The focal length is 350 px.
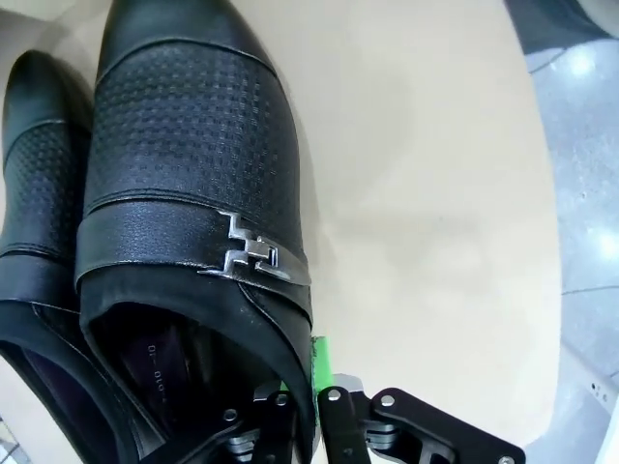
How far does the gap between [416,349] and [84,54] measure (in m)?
0.287

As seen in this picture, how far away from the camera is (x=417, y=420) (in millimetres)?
85

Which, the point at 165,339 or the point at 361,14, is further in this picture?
the point at 361,14

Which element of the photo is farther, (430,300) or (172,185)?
(430,300)

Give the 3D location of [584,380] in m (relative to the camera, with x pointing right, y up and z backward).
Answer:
(0.436, -0.223, -0.402)

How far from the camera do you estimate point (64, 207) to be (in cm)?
14.3

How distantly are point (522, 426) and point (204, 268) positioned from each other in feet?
0.905

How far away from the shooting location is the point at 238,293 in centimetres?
9.1

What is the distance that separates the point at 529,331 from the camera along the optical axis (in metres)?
0.198

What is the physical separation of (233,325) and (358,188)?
118mm

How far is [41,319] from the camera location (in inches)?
4.54

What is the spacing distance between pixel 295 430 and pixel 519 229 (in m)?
0.171

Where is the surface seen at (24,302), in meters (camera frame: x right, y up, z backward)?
(-0.121, -0.026, -0.113)

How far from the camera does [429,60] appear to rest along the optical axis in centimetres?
16.5

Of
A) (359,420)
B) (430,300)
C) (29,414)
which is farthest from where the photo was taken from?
(29,414)

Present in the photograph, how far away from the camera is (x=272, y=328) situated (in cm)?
9.6

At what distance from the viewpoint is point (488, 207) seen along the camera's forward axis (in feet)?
0.596
